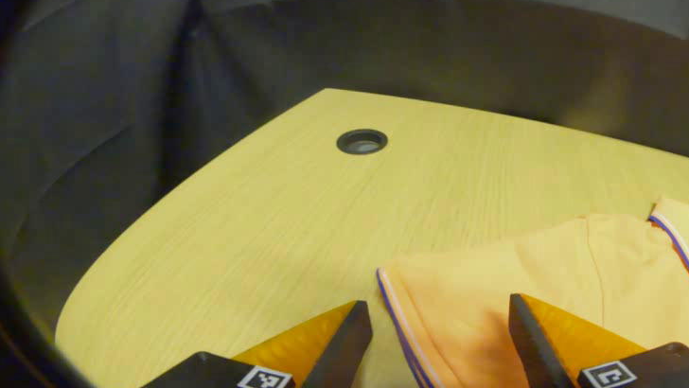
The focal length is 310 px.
[INFO] the surface at <505, 183> distance to camera (cm): 23.4
[INFO] greater camera distance (the surface at <519, 377>, the surface at <336, 229>): surface at <336, 229>
[INFO] measured depth of the surface at <531, 163> (cm): 25.1
[INFO] the surface at <605, 135>/the surface at <651, 61> farther from lens: surface at <605, 135>
[INFO] depth of the surface at <499, 168> (cm): 25.0
[INFO] estimated 3D distance, the surface at <505, 183> to the surface at <531, 163> (cm): 5.1
